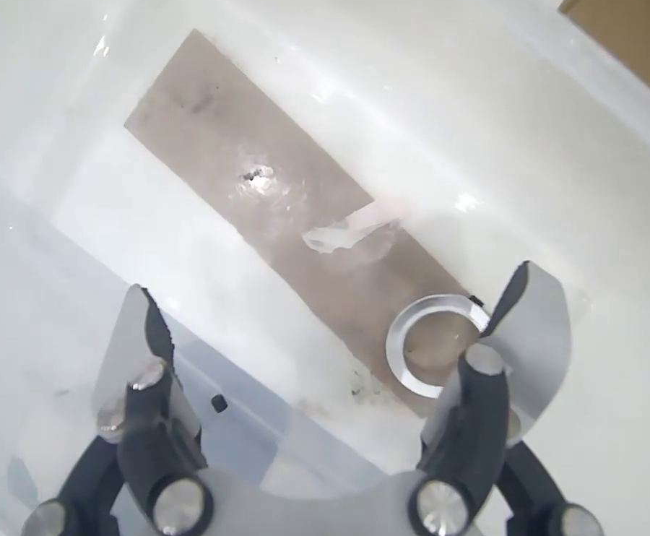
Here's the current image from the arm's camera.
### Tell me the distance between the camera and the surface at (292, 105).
It's roughly 0.162 m from the lens.

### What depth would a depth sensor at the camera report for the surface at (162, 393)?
I'd estimate 0.078 m.

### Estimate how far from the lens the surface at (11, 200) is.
Roughly 0.183 m from the viewpoint.

